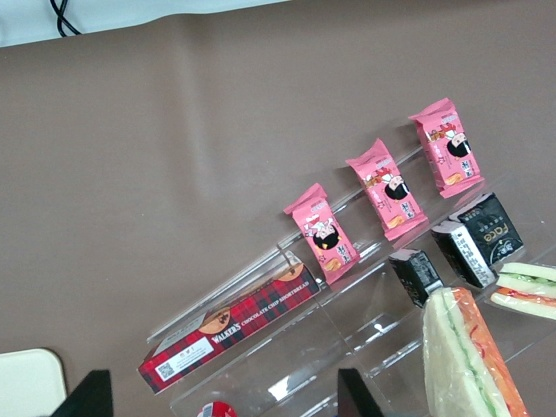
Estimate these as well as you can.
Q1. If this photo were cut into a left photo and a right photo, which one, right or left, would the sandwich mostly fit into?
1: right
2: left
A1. 1

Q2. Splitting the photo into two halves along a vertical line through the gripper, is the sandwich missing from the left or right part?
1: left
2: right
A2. 1

